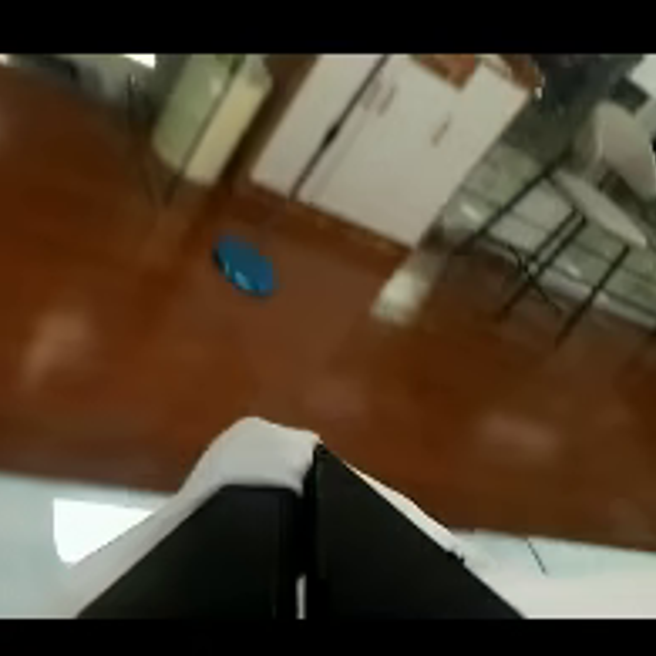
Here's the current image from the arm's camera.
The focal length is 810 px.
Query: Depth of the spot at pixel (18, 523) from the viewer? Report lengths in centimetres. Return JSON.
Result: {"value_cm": 69.1}
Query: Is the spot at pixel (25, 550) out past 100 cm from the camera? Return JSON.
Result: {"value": false}
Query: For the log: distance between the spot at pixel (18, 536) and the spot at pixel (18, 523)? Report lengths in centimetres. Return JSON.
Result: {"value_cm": 1.3}
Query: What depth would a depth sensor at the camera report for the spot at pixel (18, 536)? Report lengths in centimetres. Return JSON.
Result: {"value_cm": 68.2}
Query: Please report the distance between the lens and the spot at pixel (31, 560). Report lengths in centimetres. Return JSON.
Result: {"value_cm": 67.6}
